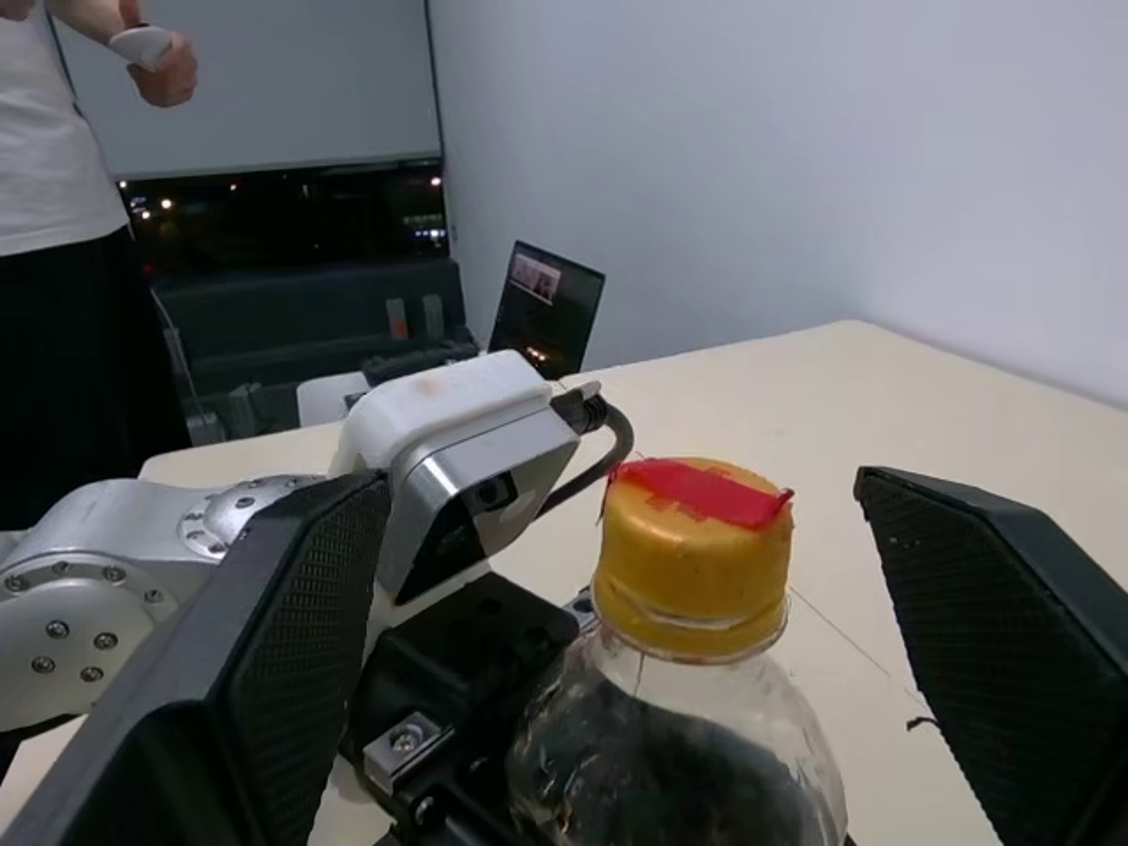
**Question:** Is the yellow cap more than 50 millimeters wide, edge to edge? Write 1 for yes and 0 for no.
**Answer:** 0

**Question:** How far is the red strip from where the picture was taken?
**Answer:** 91 millimeters

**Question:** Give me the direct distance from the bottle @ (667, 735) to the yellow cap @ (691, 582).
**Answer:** 28 millimeters

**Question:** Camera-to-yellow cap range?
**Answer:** 91 millimeters

